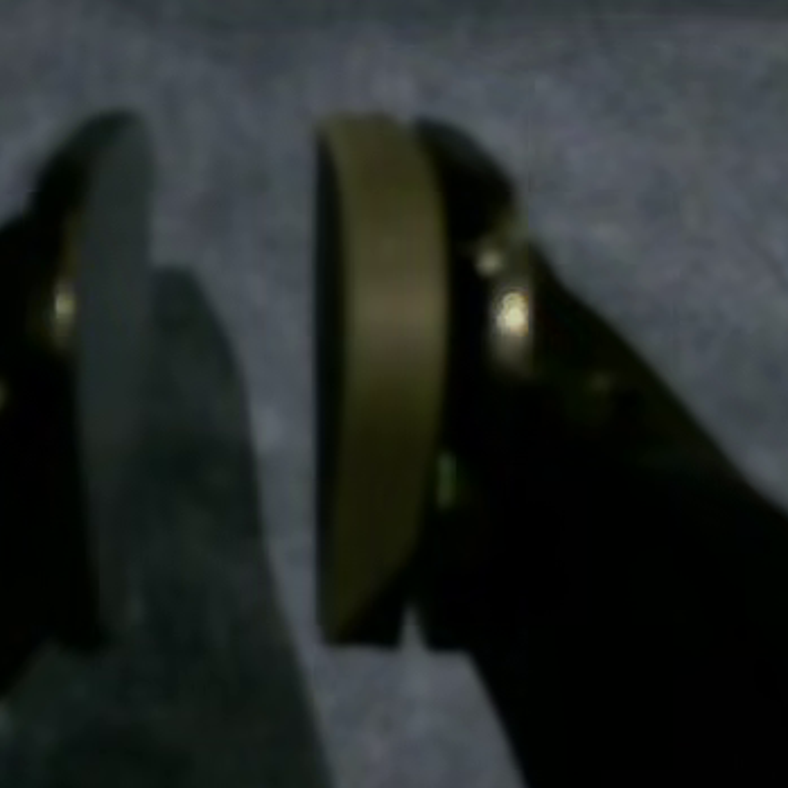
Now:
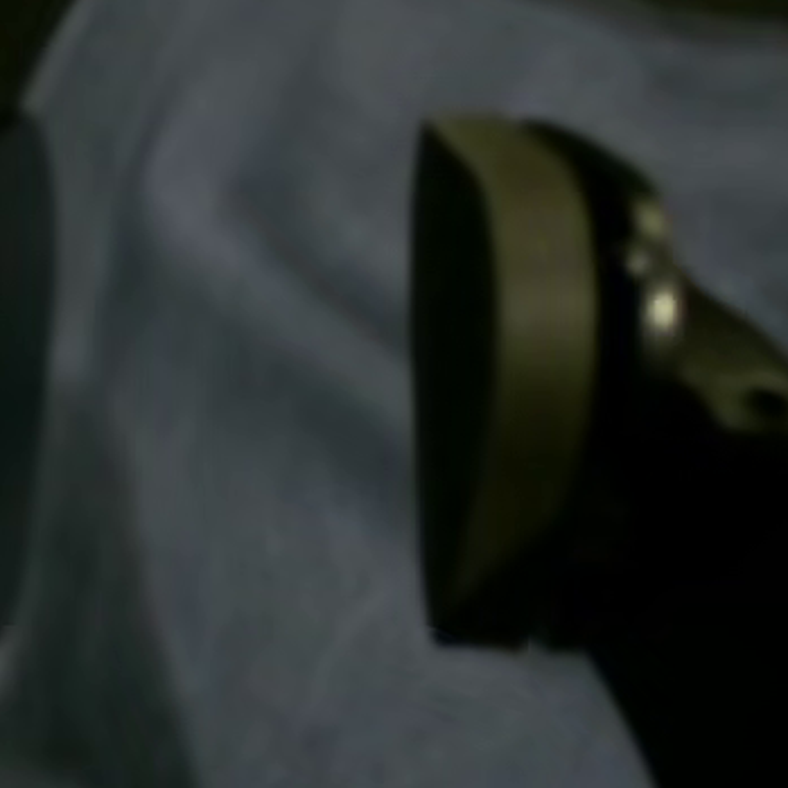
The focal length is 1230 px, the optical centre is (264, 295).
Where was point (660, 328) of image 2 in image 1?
on the gripper
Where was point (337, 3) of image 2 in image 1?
out of view
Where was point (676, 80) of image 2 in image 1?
out of view
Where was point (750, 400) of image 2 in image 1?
on the gripper
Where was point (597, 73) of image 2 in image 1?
out of view
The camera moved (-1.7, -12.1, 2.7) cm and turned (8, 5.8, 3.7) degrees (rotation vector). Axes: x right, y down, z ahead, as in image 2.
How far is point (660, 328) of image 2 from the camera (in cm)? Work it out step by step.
Match in image 1: it moves with the camera, so can't triangulate
Depth by eye ≈ 8.6 cm
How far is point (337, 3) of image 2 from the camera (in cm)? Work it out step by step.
Match in image 1: out of view, so can't triangulate
Depth by eye ≈ 28.4 cm
